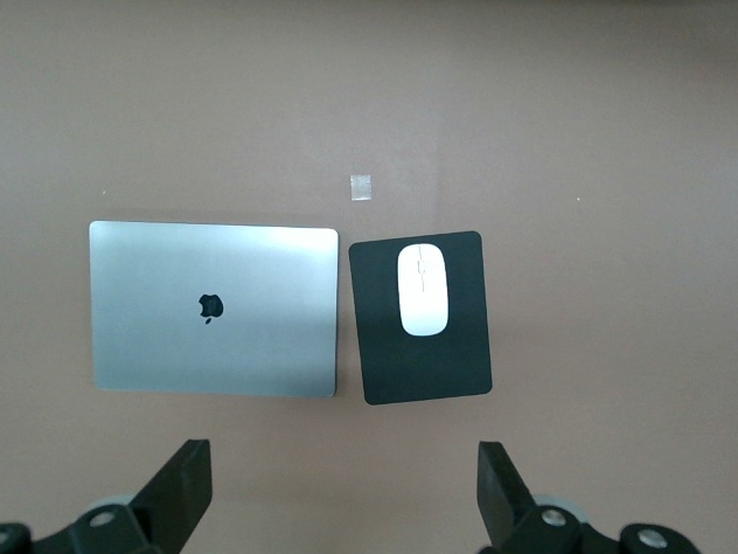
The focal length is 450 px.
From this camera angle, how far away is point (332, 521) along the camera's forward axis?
23.43 inches

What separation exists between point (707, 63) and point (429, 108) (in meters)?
0.33

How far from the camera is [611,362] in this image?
567mm

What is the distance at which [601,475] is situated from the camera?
0.58 m

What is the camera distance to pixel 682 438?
576 millimetres

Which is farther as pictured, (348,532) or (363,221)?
(348,532)

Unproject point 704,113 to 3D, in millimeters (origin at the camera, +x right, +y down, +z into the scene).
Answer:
(401, -195, 534)

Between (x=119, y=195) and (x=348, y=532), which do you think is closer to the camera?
(x=119, y=195)

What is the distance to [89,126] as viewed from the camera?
548mm

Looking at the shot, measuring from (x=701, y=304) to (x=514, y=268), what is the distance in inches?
9.50

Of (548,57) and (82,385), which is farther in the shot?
(82,385)

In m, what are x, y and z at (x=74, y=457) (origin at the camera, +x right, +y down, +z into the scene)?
(-0.387, 0.237, 0.591)

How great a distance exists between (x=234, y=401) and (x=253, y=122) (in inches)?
13.73

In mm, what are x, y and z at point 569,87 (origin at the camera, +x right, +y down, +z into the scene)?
(238, -226, 534)

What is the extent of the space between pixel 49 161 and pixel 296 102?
0.31 metres

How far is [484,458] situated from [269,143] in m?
0.49

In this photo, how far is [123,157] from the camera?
55.1 cm

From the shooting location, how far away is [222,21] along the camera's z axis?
533 mm

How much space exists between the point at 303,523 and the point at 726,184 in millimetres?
686

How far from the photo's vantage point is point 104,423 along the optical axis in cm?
58.6

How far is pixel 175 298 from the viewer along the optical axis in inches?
21.97
